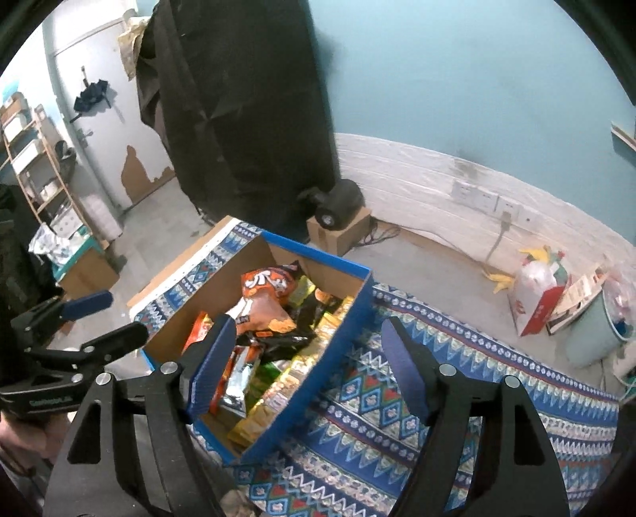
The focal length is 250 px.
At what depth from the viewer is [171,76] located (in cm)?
47.8

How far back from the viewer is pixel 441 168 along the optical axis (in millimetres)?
707

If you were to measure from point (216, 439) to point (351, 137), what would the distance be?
0.997m

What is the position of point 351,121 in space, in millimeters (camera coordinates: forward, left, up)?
(826, -166, 518)

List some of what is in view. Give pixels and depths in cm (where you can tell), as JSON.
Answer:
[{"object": "black cloth-covered stand", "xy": [239, 99], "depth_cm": 57.7}, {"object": "patterned blue cloth", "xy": [398, 398]}, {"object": "teal bin", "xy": [596, 326]}, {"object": "large orange bag", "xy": [266, 294], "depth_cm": 29.7}]

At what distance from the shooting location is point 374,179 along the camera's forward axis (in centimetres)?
94.9

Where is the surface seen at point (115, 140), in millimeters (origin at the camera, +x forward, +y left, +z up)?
(1578, 1813, 1107)

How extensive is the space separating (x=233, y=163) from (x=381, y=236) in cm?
68.7

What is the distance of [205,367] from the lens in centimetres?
7.7

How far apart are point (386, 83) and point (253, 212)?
0.635 m

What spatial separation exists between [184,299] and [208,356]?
0.504m

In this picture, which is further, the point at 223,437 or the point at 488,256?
the point at 488,256

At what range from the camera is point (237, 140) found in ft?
2.105

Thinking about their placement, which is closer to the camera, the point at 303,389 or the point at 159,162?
the point at 303,389

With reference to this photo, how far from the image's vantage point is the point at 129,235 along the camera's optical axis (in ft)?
5.175

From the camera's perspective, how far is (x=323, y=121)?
83.6 cm

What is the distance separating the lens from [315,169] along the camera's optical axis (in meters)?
0.931

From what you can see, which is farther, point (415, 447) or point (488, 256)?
point (488, 256)
